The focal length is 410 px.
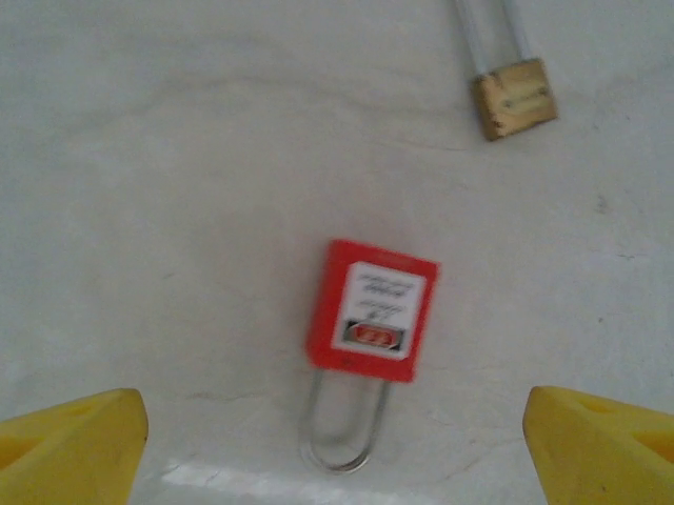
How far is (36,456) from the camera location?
6.3cm

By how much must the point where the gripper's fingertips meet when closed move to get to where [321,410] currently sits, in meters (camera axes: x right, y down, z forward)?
(-0.004, 0.026, 0.069)

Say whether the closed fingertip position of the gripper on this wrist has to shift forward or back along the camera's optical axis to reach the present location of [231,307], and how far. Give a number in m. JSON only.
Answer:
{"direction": "forward", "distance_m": 0.061}

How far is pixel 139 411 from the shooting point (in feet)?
0.30

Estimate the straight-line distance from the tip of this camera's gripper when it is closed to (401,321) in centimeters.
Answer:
6.0

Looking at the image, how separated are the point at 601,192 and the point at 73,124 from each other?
216mm

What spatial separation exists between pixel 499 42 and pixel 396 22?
46mm

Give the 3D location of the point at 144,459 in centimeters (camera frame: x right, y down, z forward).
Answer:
(-6.8, 7.5, 14.9)

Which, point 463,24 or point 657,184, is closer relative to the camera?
point 463,24

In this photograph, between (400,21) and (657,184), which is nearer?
(400,21)

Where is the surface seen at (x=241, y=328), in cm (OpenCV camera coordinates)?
(-3.3, 2.8, 15.4)

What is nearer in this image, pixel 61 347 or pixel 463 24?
pixel 61 347

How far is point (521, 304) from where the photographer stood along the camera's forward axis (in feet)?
0.59

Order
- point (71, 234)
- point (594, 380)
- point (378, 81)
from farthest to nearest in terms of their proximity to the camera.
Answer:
point (594, 380)
point (378, 81)
point (71, 234)

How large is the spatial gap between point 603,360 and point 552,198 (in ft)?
0.26

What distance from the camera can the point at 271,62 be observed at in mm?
153

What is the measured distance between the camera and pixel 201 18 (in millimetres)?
147

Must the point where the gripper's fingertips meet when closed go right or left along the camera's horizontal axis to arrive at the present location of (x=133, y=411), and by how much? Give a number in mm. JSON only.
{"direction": "left", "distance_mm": 43}

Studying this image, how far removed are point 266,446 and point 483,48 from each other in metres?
0.18

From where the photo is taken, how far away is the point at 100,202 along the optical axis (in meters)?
0.14

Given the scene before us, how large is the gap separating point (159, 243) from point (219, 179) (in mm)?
31

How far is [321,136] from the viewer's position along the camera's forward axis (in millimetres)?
158

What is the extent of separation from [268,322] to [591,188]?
15.3cm

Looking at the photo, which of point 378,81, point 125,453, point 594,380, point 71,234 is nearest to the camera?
point 125,453

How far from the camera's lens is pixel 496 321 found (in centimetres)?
17.6

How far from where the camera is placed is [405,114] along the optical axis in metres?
0.16

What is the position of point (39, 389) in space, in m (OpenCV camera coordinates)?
(-0.100, 0.047, 0.141)
